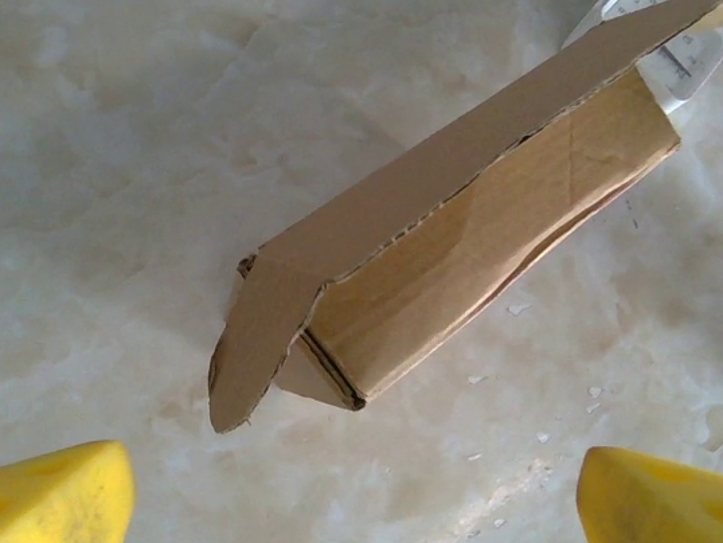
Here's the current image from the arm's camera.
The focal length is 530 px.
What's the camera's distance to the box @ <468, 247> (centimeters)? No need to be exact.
15 centimeters

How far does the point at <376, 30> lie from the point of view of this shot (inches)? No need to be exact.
14 inches

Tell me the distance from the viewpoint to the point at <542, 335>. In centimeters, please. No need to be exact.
33 centimeters

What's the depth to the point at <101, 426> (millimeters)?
258 millimeters

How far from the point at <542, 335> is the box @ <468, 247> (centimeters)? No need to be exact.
20 centimeters

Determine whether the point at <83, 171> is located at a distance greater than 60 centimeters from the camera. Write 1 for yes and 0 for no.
0

